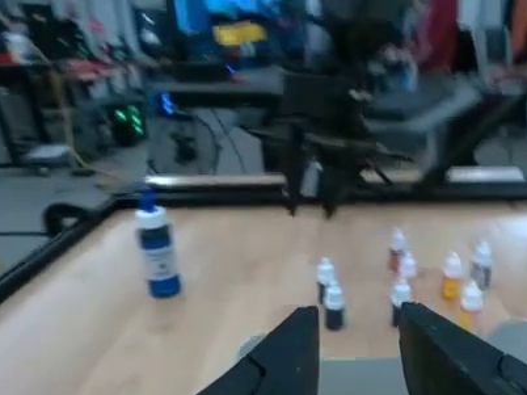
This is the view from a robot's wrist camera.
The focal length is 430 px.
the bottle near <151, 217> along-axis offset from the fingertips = 11.9 in
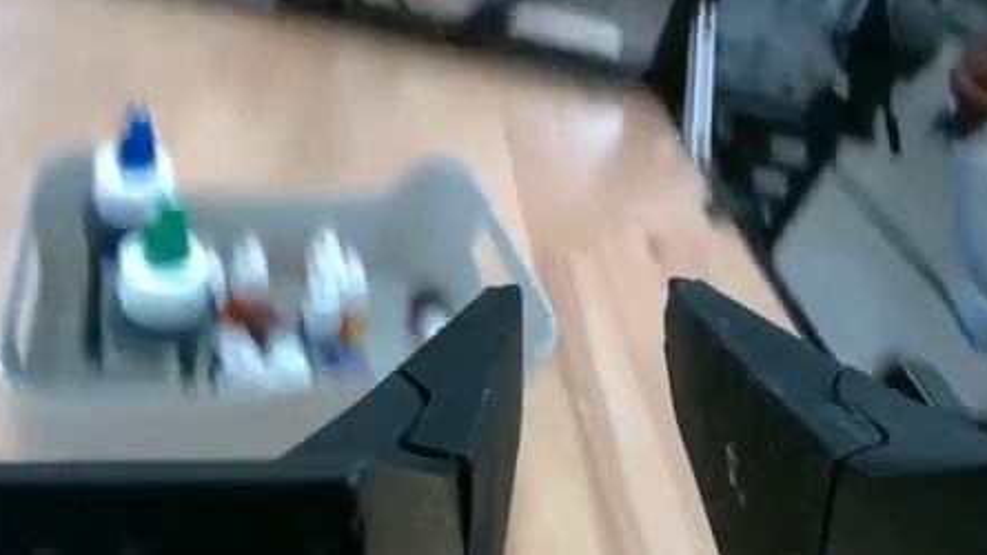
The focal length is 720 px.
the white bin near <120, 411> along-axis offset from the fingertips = 3.1 in
